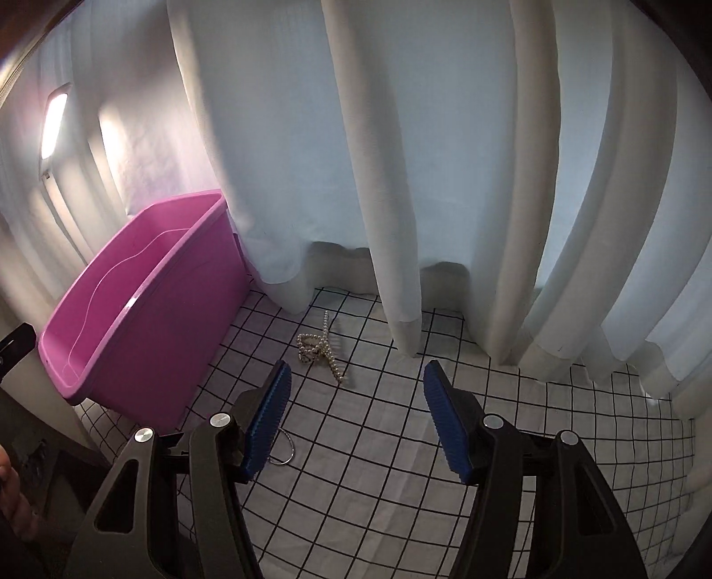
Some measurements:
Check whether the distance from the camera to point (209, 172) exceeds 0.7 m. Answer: Nope
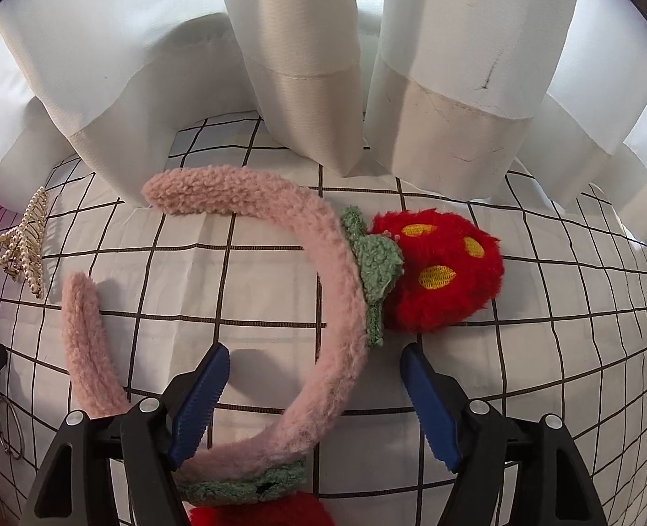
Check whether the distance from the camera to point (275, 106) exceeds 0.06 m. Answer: Yep
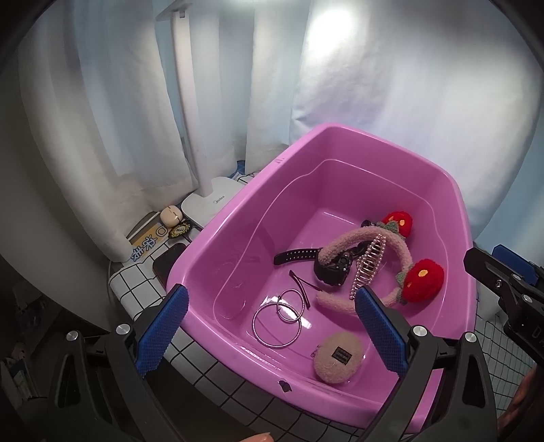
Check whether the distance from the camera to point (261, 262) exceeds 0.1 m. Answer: Yep
